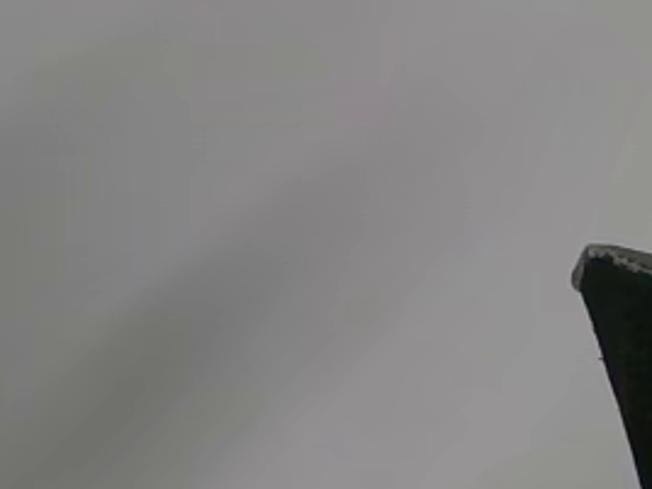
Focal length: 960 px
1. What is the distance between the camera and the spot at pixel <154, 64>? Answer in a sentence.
The camera is separated from the spot at pixel <154, 64> by 8.1 inches.
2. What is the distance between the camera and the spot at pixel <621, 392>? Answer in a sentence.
The camera is separated from the spot at pixel <621, 392> by 4.0 inches.
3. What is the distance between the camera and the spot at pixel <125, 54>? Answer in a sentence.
The camera is separated from the spot at pixel <125, 54> by 8.0 inches.
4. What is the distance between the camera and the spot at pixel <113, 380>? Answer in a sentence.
The camera is separated from the spot at pixel <113, 380> by 7.3 inches.
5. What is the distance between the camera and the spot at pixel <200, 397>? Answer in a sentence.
The camera is separated from the spot at pixel <200, 397> by 7.6 inches.
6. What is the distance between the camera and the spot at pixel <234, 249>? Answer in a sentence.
The camera is separated from the spot at pixel <234, 249> by 8.0 inches.
